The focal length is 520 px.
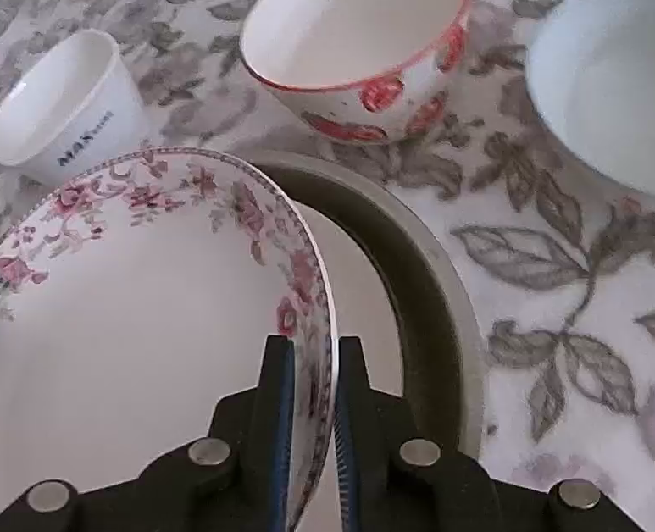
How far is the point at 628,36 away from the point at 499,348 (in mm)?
153

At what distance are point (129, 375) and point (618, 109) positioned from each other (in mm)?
230

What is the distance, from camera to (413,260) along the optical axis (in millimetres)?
190

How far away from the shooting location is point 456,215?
226 mm

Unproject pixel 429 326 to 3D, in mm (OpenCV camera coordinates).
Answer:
(36, 22, 180)

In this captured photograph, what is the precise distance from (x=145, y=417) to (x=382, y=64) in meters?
0.23

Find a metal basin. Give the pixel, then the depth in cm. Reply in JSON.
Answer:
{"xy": [442, 295], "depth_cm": 17.8}

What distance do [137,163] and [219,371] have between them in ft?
0.28

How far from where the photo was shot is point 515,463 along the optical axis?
175mm

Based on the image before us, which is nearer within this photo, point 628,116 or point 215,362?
point 215,362

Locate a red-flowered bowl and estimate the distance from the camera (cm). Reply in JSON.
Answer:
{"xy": [363, 40], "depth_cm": 28.9}

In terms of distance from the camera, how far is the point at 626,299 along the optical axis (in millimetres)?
184

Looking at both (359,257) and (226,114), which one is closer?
(359,257)

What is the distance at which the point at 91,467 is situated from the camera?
15.4 cm

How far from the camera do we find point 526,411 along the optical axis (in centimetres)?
18.2

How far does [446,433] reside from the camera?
0.529ft

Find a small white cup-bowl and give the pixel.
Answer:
(69, 108)

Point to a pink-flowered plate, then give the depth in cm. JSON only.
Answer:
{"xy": [133, 338], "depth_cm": 17.6}

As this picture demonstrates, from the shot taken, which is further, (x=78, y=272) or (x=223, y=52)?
(x=223, y=52)

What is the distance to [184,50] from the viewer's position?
357 mm

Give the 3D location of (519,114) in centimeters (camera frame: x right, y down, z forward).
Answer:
(9.5, -7.3, 23.7)
